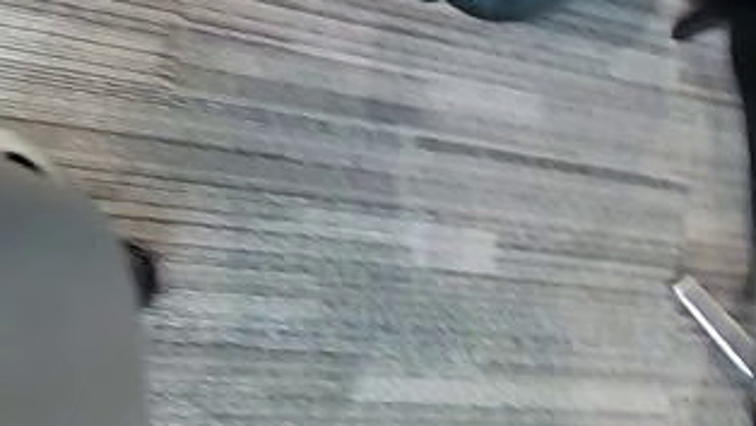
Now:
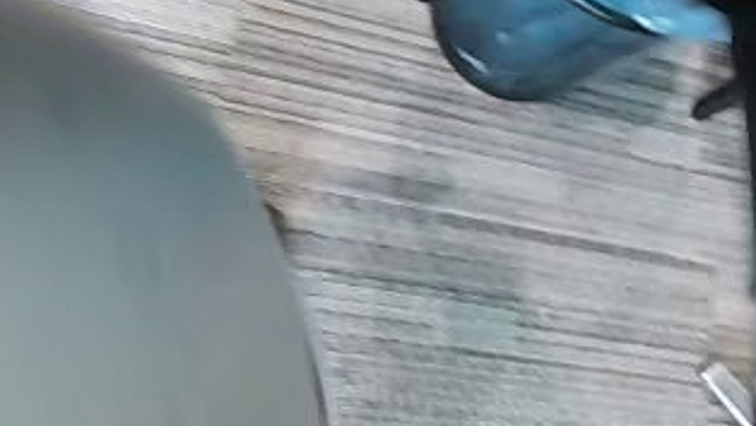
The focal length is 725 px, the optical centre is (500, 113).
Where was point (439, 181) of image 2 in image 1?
[418, 105]
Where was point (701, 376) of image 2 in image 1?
[672, 289]
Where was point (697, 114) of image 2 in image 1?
[677, 35]
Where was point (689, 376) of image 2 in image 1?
[661, 289]
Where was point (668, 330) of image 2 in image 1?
[641, 247]
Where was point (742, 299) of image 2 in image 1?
[714, 216]
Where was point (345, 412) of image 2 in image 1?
[324, 333]
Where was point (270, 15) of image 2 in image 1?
out of view
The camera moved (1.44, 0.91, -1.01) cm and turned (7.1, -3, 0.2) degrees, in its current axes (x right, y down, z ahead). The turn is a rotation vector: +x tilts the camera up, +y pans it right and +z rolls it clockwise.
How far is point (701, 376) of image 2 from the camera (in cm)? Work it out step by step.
In image 1: (672, 289)
Lens distortion: small
Corrected for the turn = (672, 289) rotated by (-7.1, 3, -0.2) degrees = (721, 390)
Disparity in x = 721 - 701 = 20 px
Pixels from centre = 721 - 500 = 221 px
Depth = (focal length * move right - pixels from centre * move ahead) / disparity = (725 * 1.44 - 221 * (-1.01)) / 20 = (1044 - (-223.21)) / 20 = 1267.21 / 20 = 63.4 cm
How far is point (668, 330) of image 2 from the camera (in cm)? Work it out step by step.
In image 1: (641, 247)
Lens distortion: small
Corrected for the turn = (641, 247) rotated by (-7.1, 3, -0.2) degrees = (687, 344)
Disparity in x = 687 - 668 = 19 px
Pixels from centre = 687 - 500 = 187 px
Depth = (focal length * move right - pixels from centre * move ahead) / disparity = (725 * 1.44 - 187 * (-1.01)) / 19 = (1044 - (-188.87)) / 19 = 1232.87 / 19 = 64.9 cm
